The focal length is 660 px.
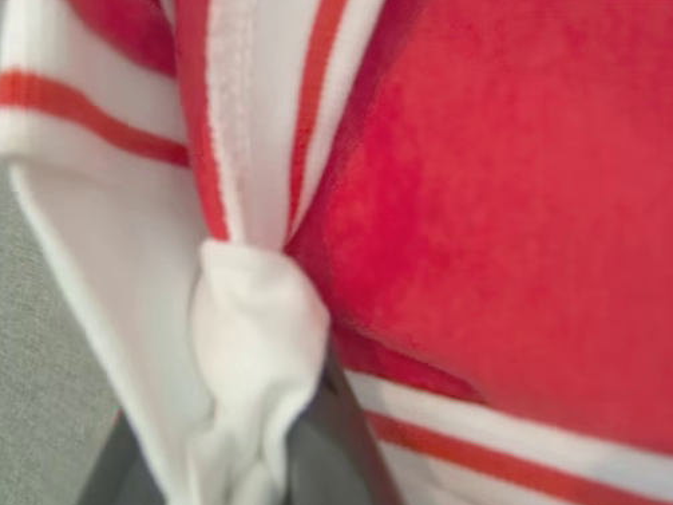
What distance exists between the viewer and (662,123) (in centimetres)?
10.4

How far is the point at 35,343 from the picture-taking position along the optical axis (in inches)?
7.09

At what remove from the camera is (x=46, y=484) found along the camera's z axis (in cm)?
17.1

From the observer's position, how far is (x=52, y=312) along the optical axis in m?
0.179

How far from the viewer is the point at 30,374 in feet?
0.588

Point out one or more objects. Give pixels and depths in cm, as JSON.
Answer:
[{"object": "red cloth", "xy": [670, 113], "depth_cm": 10.4}]
